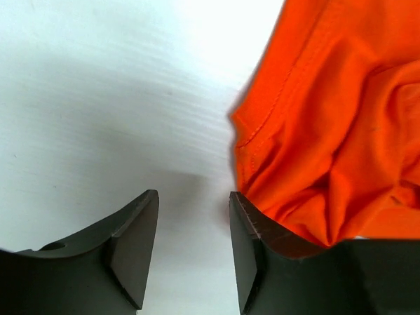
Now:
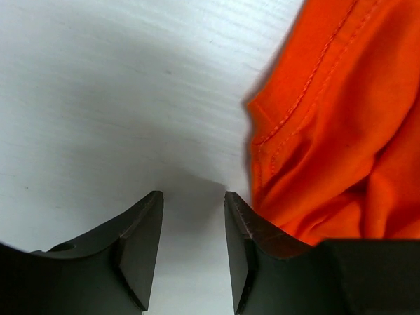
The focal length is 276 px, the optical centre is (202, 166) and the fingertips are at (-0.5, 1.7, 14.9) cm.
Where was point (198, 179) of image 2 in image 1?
[191, 178]
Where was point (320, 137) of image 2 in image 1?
[288, 141]
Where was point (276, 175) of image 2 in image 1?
[256, 172]
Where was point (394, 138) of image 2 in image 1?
[345, 141]
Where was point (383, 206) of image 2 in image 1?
[342, 196]
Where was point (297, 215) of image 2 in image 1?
[274, 205]
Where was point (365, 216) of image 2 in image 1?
[329, 204]
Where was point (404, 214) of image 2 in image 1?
[359, 201]
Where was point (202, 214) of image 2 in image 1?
[195, 210]
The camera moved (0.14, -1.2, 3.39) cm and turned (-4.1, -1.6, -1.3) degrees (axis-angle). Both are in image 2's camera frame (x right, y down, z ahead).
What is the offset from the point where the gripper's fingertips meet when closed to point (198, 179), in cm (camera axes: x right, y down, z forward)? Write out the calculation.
In image 1: (191, 178)
Lens distortion: small
Without the rotation = (191, 178) rotated by (4.1, 1.6, 1.3) degrees = (199, 158)
Shift in y = 158 - 179 = -21 px
Pixels from centre = 158 - 166 = -8 px
Depth = (focal length · move down - pixels from centre · move ahead) / shift = (276 · (-1.2) - (-8) · 3.39) / (-21) = (-331.2 - (-27.12)) / (-21) = -304.08 / (-21) = 14.5 cm
Right of the camera = (x - centre x) · depth / focal length = (198 - 202) · 14.5 / 276 = -0.2 cm
Down from the camera = (y - centre y) · depth / focal length = (179 - 166) · 14.5 / 276 = 0.7 cm
Offset = (right, down, depth) - fingertips = (-0.2, 0.7, 14.5) - (-0.5, 1.7, 14.9) = (0.3, -1.0, -0.4) cm
Is that point where the fingertips would close? yes
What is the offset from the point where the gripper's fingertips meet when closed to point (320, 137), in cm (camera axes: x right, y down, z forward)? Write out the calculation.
In image 1: (288, 141)
Lens distortion: small
Without the rotation = (288, 141) rotated by (4.1, 1.6, 1.3) degrees = (298, 123)
Shift in x = 298 - 320 = -22 px
Pixels from centre = 298 - 202 = 96 px
Depth = (focal length · move right - pixels from centre · move ahead) / shift = (276 · 0.14 - 96 · 3.39) / (-22) = (38.64 - 325.44) / (-22) = -286.8 / (-22) = 13.0 cm
Right of the camera = (x - centre x) · depth / focal length = (320 - 202) · 13.0 / 276 = 5.6 cm
Down from the camera = (y - centre y) · depth / focal length = (137 - 166) · 13.0 / 276 = -1.4 cm
Offset = (right, down, depth) - fingertips = (5.6, -1.4, 13.0) - (-0.5, 1.7, 14.9) = (6.1, -3.1, -1.9) cm
Is that point where the fingertips would close? no
